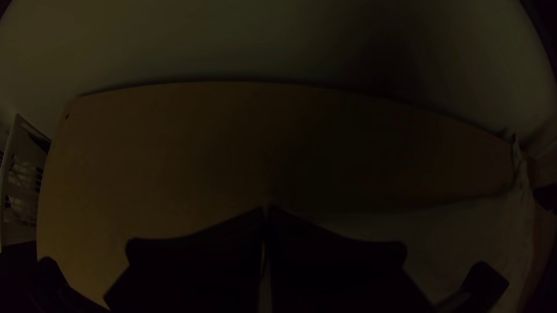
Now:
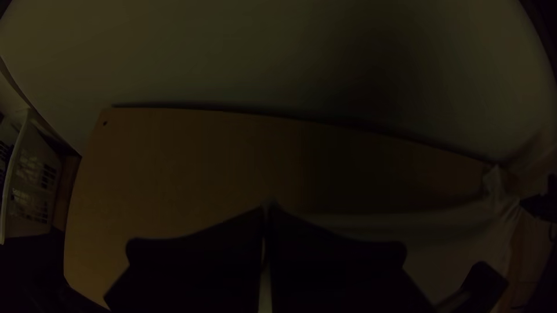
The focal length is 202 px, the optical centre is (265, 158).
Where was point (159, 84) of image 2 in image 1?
[115, 61]
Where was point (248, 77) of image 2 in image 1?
[212, 32]
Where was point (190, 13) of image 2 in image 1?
out of view
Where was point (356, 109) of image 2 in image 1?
[369, 68]
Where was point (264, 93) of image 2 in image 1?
[239, 52]
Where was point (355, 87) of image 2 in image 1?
[365, 34]
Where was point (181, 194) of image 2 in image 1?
[128, 196]
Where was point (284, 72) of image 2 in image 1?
[260, 16]
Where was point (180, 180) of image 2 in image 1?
[127, 177]
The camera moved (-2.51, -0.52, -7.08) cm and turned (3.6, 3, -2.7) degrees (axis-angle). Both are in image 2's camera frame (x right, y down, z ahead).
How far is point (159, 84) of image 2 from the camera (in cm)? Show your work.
In image 1: (115, 61)
Lens distortion: too large to triangulate
Estimated depth: about 21.4 cm
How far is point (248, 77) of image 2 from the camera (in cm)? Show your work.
In image 1: (212, 32)
Lens distortion: too large to triangulate
Estimated depth: about 20.7 cm
